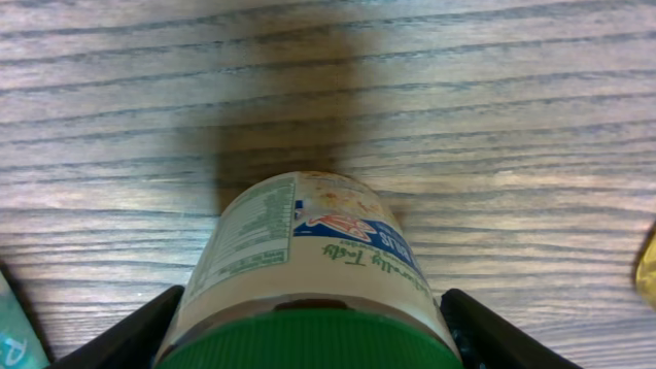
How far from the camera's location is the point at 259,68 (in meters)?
0.096

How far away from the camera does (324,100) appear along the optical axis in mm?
101

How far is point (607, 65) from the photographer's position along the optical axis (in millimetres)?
103

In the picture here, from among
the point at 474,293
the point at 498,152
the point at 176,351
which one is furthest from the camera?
the point at 474,293

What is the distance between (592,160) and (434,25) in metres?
0.075

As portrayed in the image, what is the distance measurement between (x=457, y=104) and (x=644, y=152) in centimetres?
7.1

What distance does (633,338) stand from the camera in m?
0.157

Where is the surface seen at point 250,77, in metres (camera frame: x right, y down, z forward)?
(-0.023, -0.031, 0.097)

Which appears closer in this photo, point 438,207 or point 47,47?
point 47,47

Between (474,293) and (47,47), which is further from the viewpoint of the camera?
(474,293)

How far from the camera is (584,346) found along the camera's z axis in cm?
15.7

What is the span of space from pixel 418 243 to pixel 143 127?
102 mm

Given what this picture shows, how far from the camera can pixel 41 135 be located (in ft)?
0.330

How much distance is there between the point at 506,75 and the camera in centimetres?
10.2

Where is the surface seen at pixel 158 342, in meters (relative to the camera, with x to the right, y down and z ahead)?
(-0.036, 0.033, 0.070)

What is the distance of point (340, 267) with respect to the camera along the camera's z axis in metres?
0.068

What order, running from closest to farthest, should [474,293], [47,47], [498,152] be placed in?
[47,47] < [498,152] < [474,293]

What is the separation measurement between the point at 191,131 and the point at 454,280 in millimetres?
114

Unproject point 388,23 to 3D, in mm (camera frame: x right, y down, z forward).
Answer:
(17, -45, 94)

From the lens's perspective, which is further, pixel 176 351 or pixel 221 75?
pixel 221 75

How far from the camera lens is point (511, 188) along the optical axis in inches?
4.67

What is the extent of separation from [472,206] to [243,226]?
0.269 feet

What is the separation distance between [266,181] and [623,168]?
0.412 ft
